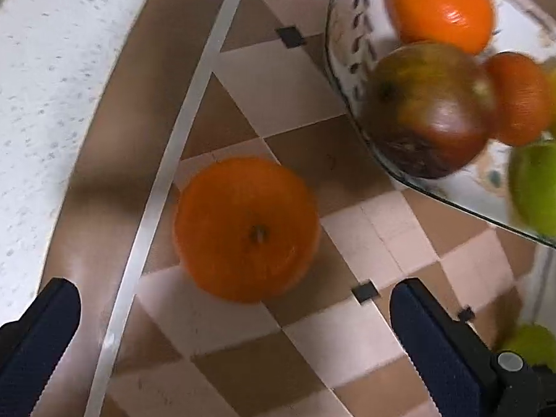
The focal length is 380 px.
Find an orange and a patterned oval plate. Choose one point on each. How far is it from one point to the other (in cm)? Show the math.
Orange: pixel (246, 234), depth ≈ 14.0 cm
Patterned oval plate: pixel (362, 36), depth ≈ 19.2 cm
Gap across the image ≈ 11.8 cm
Depth gap = 19.2 - 14.0 = 5.2 cm
Total distance = √(gap across the image² + depth gap²) = √(11.8² + 5.2²) = 12.9 cm
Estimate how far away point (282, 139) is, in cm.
19.4
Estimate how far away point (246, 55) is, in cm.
19.5
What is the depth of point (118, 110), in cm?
18.4
